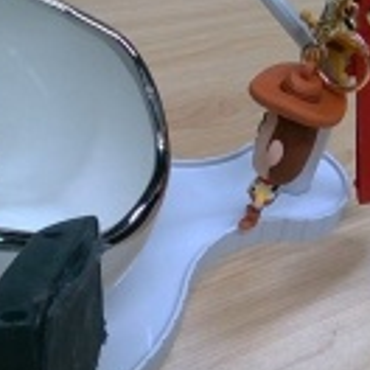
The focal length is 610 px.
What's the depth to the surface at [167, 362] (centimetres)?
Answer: 23.0 cm
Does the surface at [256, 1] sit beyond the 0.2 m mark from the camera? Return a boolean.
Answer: true
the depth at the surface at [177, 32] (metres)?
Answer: 0.408 m
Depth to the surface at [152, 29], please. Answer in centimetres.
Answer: 40.6 cm
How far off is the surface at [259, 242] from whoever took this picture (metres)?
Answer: 0.279 m
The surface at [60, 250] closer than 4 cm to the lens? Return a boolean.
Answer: false
